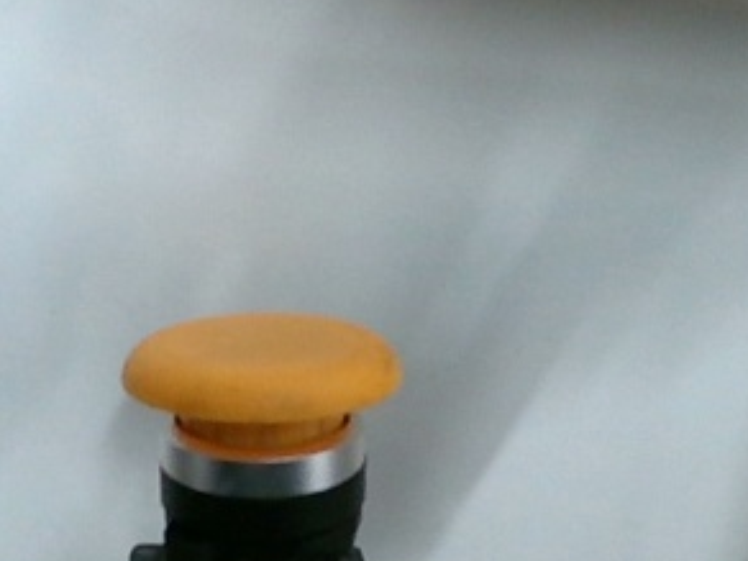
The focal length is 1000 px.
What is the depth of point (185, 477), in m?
0.14
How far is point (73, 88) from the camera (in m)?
0.16
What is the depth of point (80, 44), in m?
0.16
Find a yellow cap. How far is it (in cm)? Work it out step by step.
Position in the image: (257, 382)
Endpoints: (126, 384), (398, 384)
Apparent size = 398 - 126 = 272 px
Real size ≈ 4.0 cm
Distance from the camera = focal length × real size / apparent size = 1000 × 4.0 / 272 = 14.7 cm
